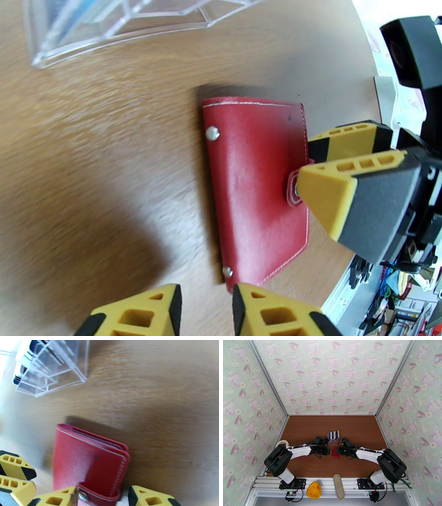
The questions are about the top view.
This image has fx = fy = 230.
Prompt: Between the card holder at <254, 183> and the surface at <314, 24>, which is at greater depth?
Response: The surface at <314, 24>

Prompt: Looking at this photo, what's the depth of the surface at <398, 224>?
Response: 8.2cm

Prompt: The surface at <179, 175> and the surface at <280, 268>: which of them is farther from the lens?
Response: The surface at <280, 268>

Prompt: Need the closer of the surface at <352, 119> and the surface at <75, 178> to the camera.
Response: The surface at <75, 178>

